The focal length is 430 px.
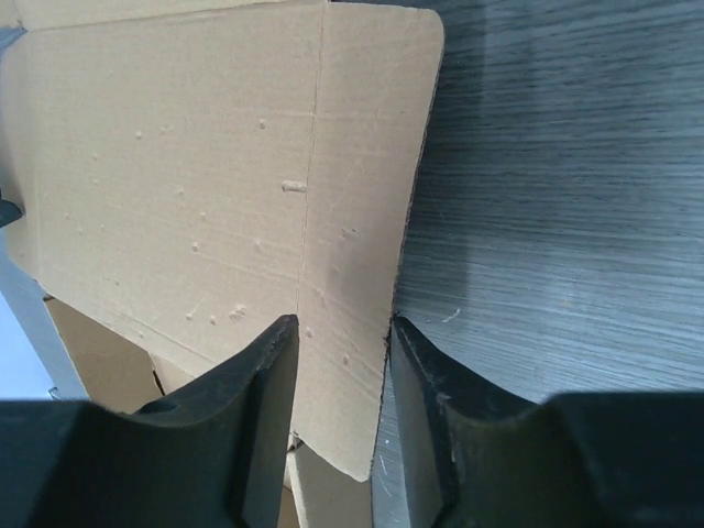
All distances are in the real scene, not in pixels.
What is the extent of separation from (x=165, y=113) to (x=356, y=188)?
0.119 metres

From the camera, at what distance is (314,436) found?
18.3cm

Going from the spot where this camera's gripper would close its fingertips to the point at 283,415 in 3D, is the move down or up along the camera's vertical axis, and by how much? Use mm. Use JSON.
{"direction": "down", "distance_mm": 21}

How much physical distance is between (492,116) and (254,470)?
0.126 metres

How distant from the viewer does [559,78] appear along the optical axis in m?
0.126

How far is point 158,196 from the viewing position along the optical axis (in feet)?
0.725

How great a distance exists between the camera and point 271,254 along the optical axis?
0.594 ft

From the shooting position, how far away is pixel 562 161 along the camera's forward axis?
5.35 inches

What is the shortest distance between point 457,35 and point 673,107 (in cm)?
6.5

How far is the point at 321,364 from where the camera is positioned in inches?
6.81

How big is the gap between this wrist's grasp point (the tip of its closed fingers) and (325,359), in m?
0.029

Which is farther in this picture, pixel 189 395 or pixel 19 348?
pixel 19 348

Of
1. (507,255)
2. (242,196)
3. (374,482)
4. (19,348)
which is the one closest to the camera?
(507,255)

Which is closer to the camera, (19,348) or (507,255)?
(507,255)

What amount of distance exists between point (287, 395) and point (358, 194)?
71 millimetres

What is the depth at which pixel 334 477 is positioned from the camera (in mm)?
241

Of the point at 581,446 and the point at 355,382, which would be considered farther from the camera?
the point at 355,382

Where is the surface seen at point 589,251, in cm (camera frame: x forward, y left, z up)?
(14.4, -8.1, 0.6)

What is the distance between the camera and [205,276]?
0.688 feet

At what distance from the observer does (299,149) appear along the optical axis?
0.164 meters

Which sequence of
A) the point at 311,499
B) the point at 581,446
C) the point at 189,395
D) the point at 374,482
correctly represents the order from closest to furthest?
1. the point at 581,446
2. the point at 189,395
3. the point at 311,499
4. the point at 374,482

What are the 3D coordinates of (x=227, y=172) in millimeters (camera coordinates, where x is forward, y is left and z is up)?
(190, 52, 43)

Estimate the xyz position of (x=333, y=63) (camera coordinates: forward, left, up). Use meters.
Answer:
(0.149, 0.004, 0.071)

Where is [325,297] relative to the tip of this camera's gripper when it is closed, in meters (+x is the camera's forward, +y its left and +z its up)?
(0.018, 0.006, 0.007)

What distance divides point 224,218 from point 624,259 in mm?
156

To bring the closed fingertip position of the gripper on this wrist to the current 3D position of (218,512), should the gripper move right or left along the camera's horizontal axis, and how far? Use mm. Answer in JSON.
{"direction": "left", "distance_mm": 18}
